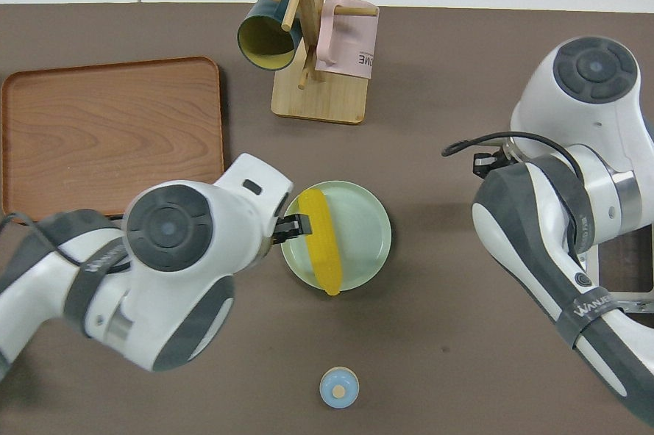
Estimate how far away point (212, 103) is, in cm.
86.4
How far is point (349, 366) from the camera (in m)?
0.829
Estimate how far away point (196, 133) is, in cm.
85.6
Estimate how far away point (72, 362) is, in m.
0.826
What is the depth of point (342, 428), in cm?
81.8
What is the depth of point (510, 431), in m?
0.822
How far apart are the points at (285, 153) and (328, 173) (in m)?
0.081
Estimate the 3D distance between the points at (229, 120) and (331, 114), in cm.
17.7
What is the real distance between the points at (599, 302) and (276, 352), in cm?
56.5
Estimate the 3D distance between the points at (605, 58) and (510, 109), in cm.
46.0
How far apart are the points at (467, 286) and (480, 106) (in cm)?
31.3
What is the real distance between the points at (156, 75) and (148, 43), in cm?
6.0
